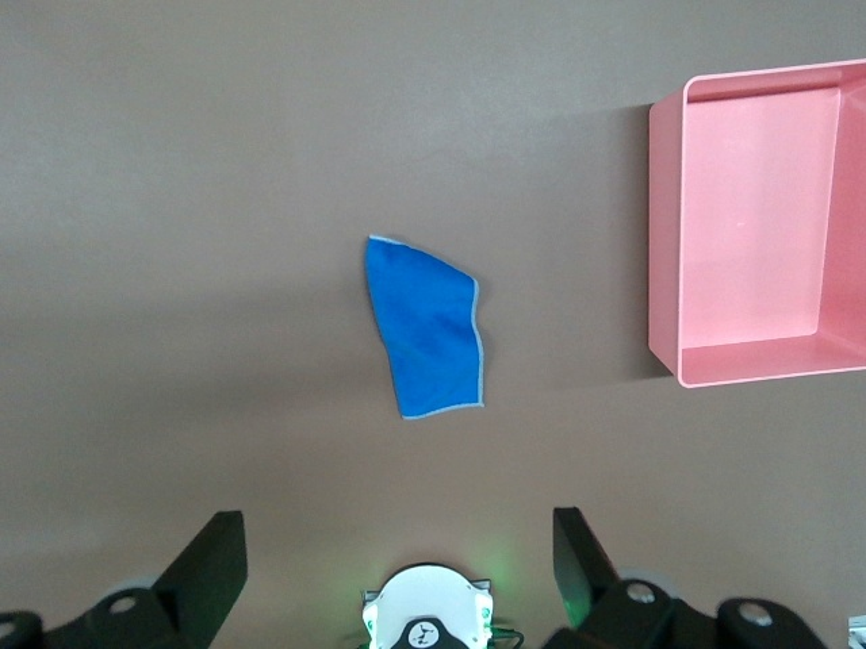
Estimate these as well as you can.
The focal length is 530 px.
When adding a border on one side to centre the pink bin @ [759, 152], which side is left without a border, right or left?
Left.
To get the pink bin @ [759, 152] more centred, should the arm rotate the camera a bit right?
Yes.
